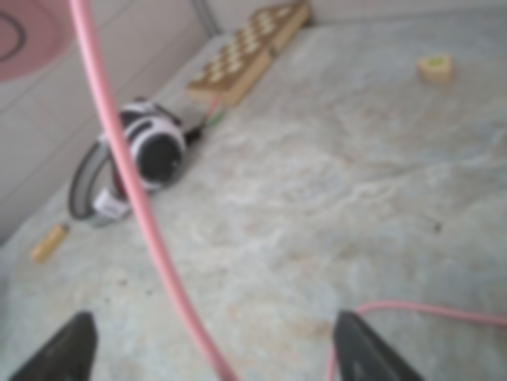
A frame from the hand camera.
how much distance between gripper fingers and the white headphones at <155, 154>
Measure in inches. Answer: around 12.0 in
